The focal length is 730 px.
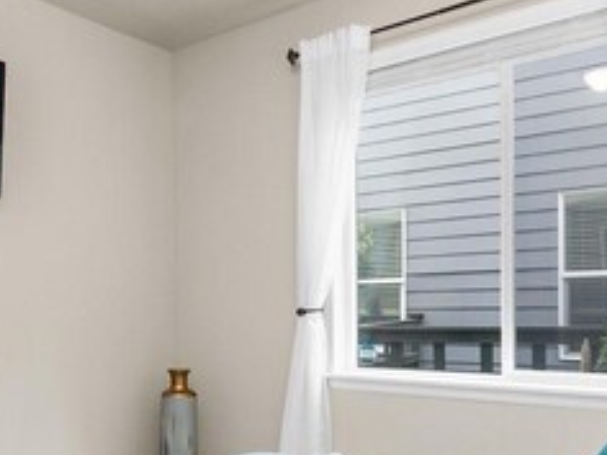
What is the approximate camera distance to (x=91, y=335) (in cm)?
354

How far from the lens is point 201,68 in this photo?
13.5 ft

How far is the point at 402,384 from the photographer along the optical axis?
10.8ft

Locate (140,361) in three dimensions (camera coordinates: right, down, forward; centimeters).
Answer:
(-89, 72, 381)

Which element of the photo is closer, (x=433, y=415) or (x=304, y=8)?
(x=433, y=415)

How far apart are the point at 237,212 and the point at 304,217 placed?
1.61ft

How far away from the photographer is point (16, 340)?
10.4 feet

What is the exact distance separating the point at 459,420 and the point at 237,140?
5.89 feet

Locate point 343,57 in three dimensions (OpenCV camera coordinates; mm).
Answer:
(154, -758, 3551)

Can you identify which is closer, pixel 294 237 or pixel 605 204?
pixel 605 204

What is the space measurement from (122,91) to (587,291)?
7.97 ft

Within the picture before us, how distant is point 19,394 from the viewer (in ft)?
10.3

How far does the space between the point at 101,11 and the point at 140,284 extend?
1.38 metres

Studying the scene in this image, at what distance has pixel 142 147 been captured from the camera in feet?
13.0

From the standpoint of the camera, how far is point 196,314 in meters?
3.98

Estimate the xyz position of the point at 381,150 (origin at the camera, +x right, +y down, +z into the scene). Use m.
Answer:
(0.35, -0.35, 3.69)

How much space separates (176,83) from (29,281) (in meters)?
1.52

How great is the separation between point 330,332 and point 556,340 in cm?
99

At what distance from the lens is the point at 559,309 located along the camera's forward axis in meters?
3.15

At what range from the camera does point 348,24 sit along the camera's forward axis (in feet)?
11.9
